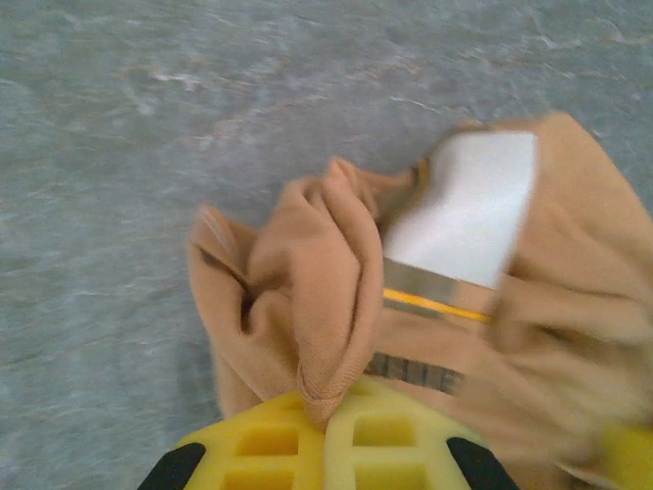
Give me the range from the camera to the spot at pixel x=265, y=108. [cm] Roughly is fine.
Estimated at 21cm.
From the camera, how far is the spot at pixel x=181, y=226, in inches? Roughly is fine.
Looks like 8in.
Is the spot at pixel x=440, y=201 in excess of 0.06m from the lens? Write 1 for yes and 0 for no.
1
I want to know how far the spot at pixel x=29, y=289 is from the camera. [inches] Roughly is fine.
I'd say 7in.
